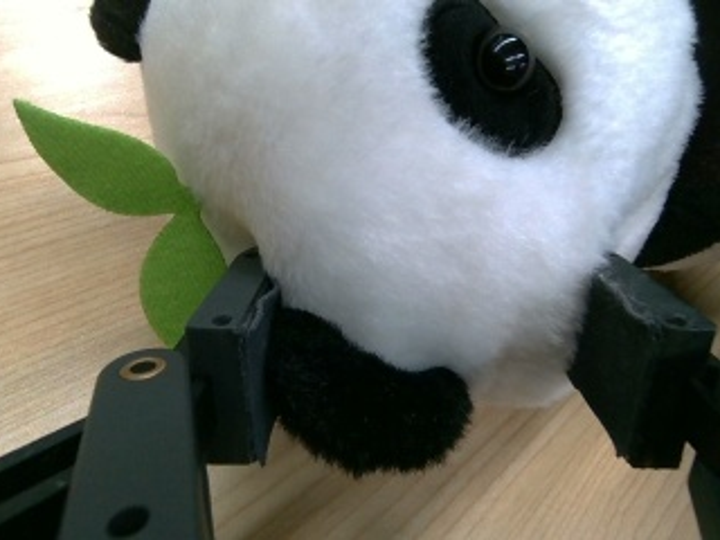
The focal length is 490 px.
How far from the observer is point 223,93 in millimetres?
92

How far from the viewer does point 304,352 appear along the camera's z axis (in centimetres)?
8.5

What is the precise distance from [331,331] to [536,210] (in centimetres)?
4.4

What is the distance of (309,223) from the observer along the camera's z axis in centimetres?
9.0

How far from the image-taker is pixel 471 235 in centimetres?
8.8

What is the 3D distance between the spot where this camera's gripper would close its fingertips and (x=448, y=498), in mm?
62

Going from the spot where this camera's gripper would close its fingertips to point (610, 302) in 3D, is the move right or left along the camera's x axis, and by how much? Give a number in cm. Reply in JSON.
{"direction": "right", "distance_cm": 2.7}

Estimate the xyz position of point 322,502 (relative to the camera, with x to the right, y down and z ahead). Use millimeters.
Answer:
(-9, 57, 120)

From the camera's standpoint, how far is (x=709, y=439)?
6.5 centimetres

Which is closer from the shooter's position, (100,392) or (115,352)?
(100,392)

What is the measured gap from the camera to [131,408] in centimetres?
6.1

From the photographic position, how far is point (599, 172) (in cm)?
9.0

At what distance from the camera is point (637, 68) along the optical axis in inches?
3.42

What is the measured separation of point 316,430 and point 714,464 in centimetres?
6.2

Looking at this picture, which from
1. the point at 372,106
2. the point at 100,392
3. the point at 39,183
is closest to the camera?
the point at 100,392

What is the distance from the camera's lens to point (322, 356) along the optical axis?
89 mm

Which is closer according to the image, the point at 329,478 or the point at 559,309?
the point at 559,309

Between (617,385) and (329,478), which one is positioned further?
(329,478)

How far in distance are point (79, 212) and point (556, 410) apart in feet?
0.515

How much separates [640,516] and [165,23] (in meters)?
0.174

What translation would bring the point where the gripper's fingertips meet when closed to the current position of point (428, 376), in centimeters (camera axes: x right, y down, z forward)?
(0.0, 1.9, -1.6)

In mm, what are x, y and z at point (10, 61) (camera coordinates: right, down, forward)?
(-121, -72, 171)

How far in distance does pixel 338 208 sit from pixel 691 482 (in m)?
0.070

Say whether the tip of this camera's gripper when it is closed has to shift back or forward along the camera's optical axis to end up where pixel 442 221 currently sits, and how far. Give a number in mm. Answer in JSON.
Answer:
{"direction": "back", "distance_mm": 24}

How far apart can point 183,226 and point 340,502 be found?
7.6cm

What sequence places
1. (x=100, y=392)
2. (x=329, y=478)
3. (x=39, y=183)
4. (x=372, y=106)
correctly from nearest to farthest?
1. (x=100, y=392)
2. (x=372, y=106)
3. (x=329, y=478)
4. (x=39, y=183)

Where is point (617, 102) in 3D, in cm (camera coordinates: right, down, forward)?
(4.7, -3.1, 8.7)
